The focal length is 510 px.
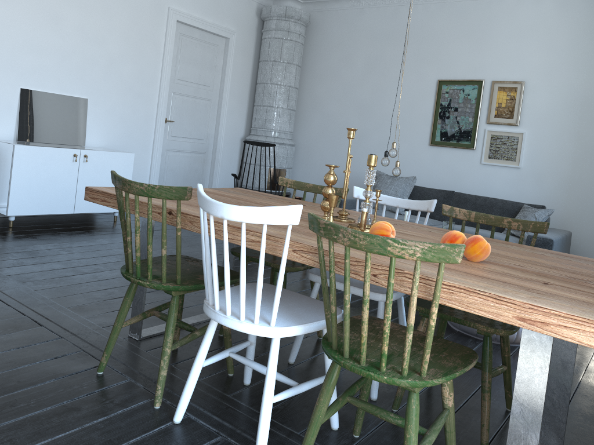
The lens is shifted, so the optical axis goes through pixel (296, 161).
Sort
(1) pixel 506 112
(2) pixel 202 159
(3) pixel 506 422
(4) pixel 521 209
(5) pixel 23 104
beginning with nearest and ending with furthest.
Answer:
(3) pixel 506 422 → (5) pixel 23 104 → (4) pixel 521 209 → (1) pixel 506 112 → (2) pixel 202 159

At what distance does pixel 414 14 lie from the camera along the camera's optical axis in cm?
651

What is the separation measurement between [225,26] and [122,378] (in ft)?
18.1

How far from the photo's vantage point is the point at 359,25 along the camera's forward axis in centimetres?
698

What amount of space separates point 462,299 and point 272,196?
167 centimetres

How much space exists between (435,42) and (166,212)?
5173mm

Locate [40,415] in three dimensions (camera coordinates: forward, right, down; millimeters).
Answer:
(1737, -873, 863)

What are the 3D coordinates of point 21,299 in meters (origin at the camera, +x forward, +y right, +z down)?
(2.77, -1.49, 0.75)

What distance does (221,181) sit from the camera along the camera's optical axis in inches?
282

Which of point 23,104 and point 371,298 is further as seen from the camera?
point 23,104

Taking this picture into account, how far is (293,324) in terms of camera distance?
1654 millimetres

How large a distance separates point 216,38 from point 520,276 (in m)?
5.95

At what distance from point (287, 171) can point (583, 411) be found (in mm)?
5225

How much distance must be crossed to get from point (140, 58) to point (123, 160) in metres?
1.35

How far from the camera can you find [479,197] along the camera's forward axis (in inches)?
219

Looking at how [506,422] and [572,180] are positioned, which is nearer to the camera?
[506,422]

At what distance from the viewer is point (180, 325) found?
6.90 ft

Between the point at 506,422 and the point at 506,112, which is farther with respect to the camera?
the point at 506,112

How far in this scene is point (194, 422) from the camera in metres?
1.81

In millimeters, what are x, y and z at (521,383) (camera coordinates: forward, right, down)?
(1434, 629, 623)

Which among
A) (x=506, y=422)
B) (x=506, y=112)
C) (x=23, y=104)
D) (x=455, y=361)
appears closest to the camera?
(x=455, y=361)

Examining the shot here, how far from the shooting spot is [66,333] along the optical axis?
2415 millimetres

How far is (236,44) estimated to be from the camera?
279 inches
